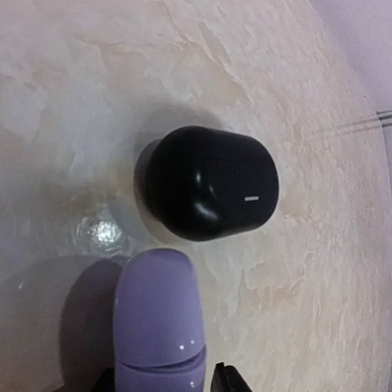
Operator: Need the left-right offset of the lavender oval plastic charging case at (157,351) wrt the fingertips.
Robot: The off-center distance of the lavender oval plastic charging case at (157,351) from the gripper centerline is 3 millimetres left.
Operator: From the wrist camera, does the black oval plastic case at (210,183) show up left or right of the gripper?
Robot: With respect to the fingers, the black oval plastic case at (210,183) is located on the right.
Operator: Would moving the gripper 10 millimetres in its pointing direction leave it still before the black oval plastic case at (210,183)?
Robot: Yes.
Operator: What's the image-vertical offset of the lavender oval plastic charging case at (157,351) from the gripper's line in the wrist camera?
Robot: Seen from the wrist camera, the lavender oval plastic charging case at (157,351) sits off the gripper axis vertically, at 28 millimetres up.
